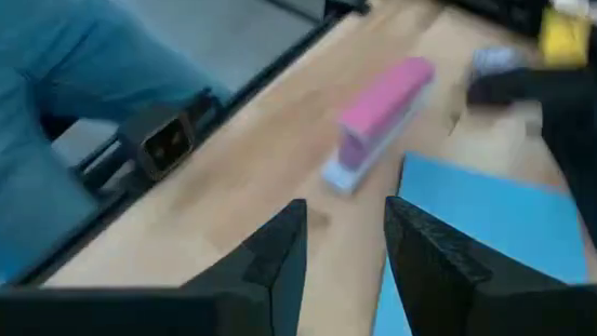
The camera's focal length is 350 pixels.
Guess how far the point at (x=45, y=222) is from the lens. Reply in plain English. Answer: The depth of the point at (x=45, y=222) is 44.7 centimetres.
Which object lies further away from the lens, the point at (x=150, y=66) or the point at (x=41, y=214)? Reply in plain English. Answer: Depth comparison of the point at (x=150, y=66) and the point at (x=41, y=214): the farther is the point at (x=150, y=66).
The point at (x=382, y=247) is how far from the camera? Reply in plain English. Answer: The distance from the camera to the point at (x=382, y=247) is 27.2 centimetres.
